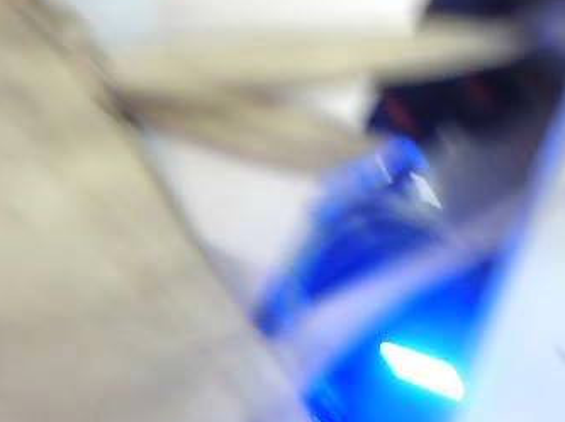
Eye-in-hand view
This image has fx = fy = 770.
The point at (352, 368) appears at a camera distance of 36.2 cm.
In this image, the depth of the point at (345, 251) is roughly 36.4 cm.
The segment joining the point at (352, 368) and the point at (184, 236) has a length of 9.9 cm.
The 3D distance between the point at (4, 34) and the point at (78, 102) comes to 4.1 cm.
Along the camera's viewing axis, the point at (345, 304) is 36.3 cm out.
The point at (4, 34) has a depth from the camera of 34.1 cm.
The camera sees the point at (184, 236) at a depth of 35.0 cm.
